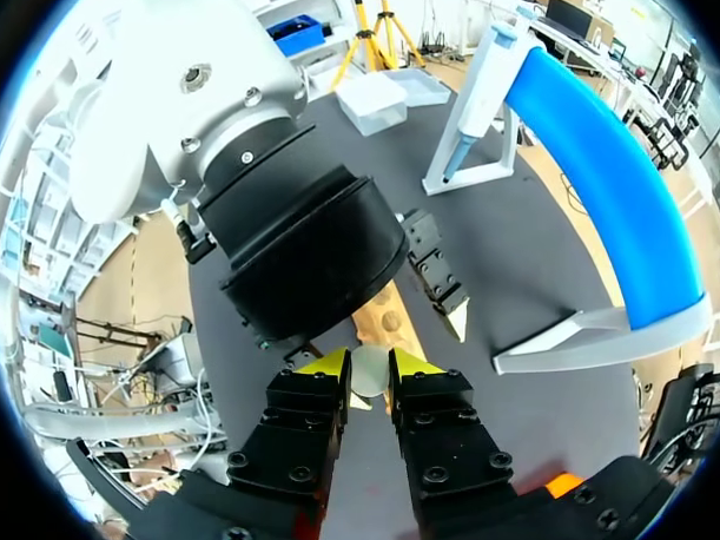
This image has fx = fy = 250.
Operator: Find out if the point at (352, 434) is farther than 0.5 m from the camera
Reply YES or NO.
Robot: NO
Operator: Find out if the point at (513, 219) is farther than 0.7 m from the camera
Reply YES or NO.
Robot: NO
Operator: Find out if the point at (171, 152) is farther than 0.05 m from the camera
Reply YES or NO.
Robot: YES
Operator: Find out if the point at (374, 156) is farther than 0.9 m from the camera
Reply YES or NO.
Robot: NO
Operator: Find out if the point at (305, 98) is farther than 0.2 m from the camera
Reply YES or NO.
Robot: NO
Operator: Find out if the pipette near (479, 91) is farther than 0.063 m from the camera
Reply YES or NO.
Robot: YES
